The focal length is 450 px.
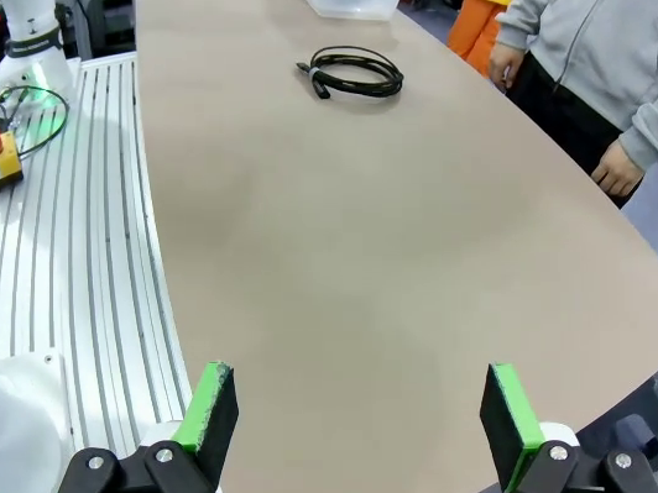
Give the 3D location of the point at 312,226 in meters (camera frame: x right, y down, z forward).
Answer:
(-0.017, -0.020, 0.455)

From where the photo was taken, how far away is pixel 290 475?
11.47 inches

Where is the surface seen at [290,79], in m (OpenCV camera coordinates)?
(-0.061, -0.257, 0.657)

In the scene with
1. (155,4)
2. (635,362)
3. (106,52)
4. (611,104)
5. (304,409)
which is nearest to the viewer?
(304,409)

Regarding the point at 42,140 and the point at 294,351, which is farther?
the point at 42,140

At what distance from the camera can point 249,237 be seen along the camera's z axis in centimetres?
43.4

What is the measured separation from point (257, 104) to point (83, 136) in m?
0.399

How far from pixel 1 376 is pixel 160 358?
0.671 ft

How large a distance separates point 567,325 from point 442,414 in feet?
0.586

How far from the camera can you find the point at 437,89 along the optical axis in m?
0.700

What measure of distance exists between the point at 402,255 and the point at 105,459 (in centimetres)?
38.2

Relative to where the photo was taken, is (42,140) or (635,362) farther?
(42,140)

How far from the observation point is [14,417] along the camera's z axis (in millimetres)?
324

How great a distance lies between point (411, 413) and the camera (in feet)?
1.096

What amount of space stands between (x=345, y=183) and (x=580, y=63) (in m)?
0.616

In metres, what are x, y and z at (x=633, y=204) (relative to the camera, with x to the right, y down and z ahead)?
(1.751, -0.259, 2.159)

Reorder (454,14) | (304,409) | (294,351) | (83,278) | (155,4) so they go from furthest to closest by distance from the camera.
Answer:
(454,14), (155,4), (83,278), (294,351), (304,409)

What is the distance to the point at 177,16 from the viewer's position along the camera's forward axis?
80.9 cm

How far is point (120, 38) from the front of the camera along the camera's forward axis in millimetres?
2228

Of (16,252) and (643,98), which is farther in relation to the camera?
(643,98)

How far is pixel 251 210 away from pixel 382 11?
2.127ft

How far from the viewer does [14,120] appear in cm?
75.9

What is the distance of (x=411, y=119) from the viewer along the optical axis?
2.034 ft
